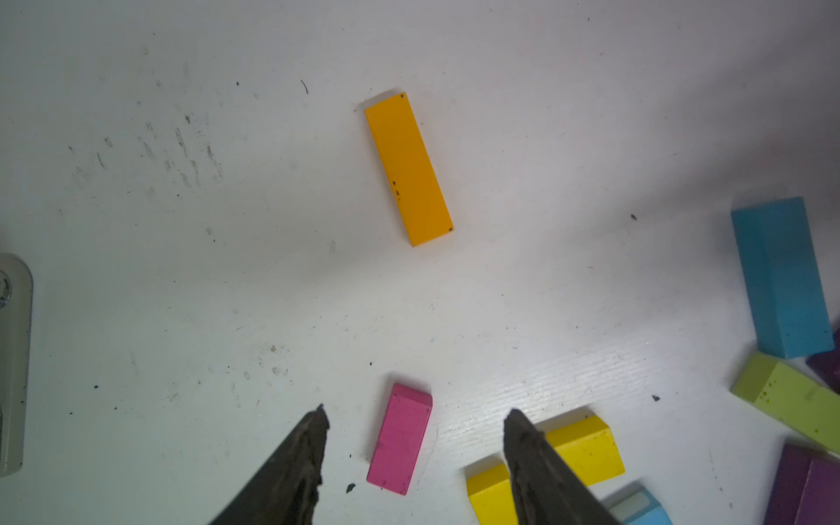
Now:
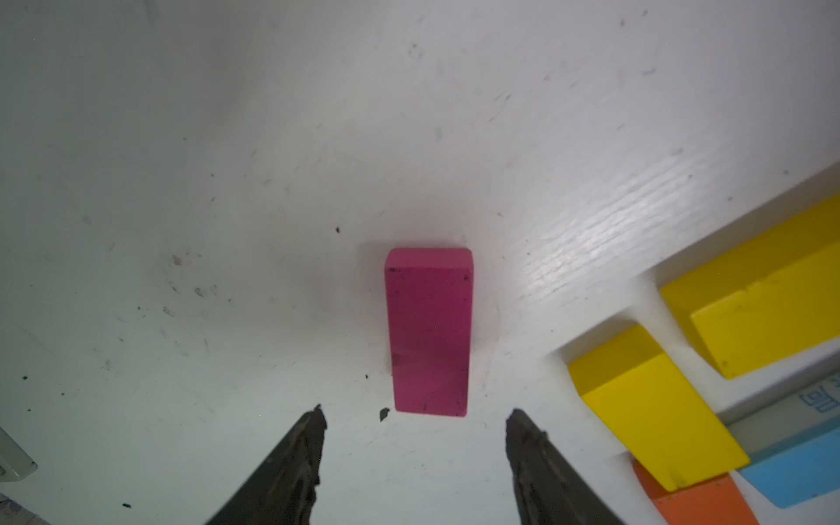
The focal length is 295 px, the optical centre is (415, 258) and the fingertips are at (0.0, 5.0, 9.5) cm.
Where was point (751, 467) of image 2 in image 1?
out of view
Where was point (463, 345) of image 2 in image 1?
[416, 449]
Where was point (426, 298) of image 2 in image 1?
[406, 414]
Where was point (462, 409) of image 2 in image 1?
[404, 491]
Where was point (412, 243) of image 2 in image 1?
[405, 383]
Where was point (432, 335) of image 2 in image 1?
[403, 436]
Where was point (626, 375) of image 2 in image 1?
[491, 488]
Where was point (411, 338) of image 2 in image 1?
[391, 435]
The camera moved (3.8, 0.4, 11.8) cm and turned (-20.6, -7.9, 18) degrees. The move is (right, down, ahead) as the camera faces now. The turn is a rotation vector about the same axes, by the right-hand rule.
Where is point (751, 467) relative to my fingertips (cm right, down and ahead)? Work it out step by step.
Match in image 1: out of view, so can't triangulate
Depth ≈ 10.8 cm
Right of the camera ≈ 12.3 cm
Down from the camera ≈ 7.2 cm
From the fingertips = (right, down, depth) - fingertips = (12.3, 7.2, 10.8) - (0.0, 5.0, 9.5) = (12.3, 2.2, 1.3) cm
Between the fingers? no
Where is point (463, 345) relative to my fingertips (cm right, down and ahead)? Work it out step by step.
Match in image 1: (416, 449)
Lens distortion: small, but non-square pixels can throw off triangulation
Depth ≈ 10.1 cm
Right of the camera ≈ 1.7 cm
Down from the camera ≈ 2.8 cm
From the fingertips = (right, down, depth) - fingertips = (1.7, 2.8, 10.1) - (0.0, 5.0, 9.5) = (1.7, -2.2, 0.6) cm
Between the fingers? no
